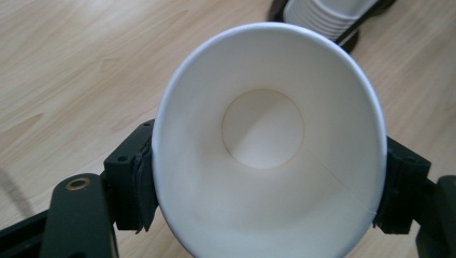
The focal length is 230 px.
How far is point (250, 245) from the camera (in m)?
0.080
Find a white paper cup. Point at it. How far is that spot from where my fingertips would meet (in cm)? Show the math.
Where the fingertips would meet: at (247, 144), depth: about 11.4 cm
White paper cup: at (270, 137), depth: about 12.8 cm
Ahead = object depth - fingertip depth = 12.8 - 11.4 = 1.4 cm
Right of the fingertips: about 1.4 cm
Down from the fingertips: about -0.3 cm
Total distance = sqrt(ahead^2 + right^2 + down^2) = sqrt(1.4^2 + 1.4^2 + (-0.3)^2) = 2.0 cm
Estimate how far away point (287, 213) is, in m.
0.090
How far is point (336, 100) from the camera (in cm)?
8.6
